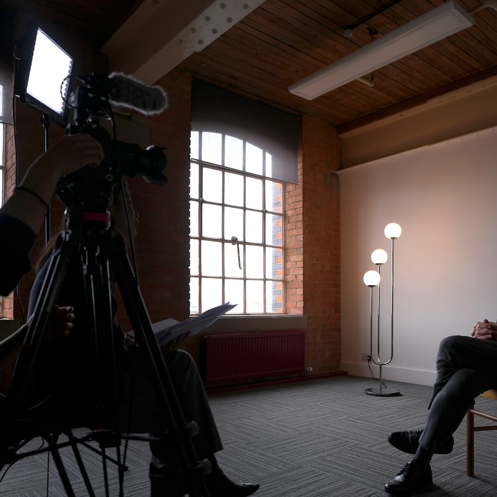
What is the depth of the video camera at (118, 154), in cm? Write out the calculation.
Edges: (107, 76), (107, 213)
Actual size ≈ 31.3 cm
Size in pixels = 213 - 76 = 137 px
Focal length ≈ 490 px
Depth = focal length × actual size / size in pixels = 490 × 31.3 / 137 = 111.9 cm
